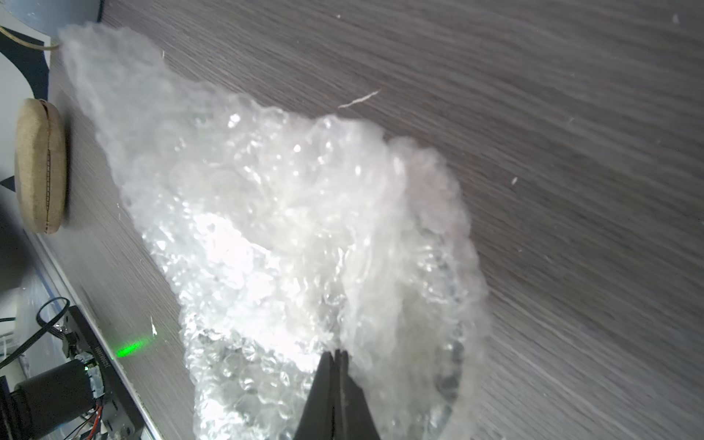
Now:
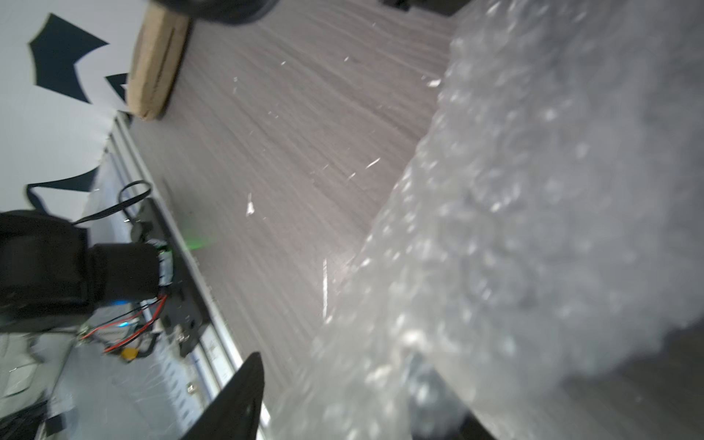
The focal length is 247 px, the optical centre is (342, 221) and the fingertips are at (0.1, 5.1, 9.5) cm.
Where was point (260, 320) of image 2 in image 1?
[179, 427]
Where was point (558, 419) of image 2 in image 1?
out of view
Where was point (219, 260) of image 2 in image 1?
[140, 372]
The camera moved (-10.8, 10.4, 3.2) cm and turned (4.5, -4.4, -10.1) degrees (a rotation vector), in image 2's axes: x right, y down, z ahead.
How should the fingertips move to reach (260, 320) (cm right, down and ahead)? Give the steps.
Same point in image 1: (179, 427)
Lens distortion: small
With the camera's turn undone = (179, 427) rotated by (-4.5, 4.4, 10.1) degrees = (161, 418)
Disparity in x = 161 - 260 = -99 px
Pixels from centre = 161 - 342 = -181 px
Depth = (focal length * move right - pixels from centre * move ahead) / disparity = (247 * (-10.8) - (-181) * 3.2) / (-99) = (-2667.6 - (-579.2)) / (-99) = -2088.4 / (-99) = 21.1 cm
Right of the camera: about -7.0 cm
Down from the camera: about 7.9 cm
From the fingertips = (right, down, depth) - fingertips = (-7.0, 7.9, 21.1) - (0.1, 5.1, 9.5) = (-7.1, 2.8, 11.6) cm
Between the fingers? no
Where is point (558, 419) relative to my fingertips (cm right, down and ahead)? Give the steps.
Same point in image 1: out of view, so can't triangulate
Depth by eye: about 11.2 cm
Right of the camera: about 9.8 cm
Down from the camera: about 8.4 cm
From the fingertips = (right, down, depth) - fingertips = (9.8, 8.4, 11.2) - (0.1, 5.1, 9.5) = (9.7, 3.3, 1.7) cm
Between the fingers? no
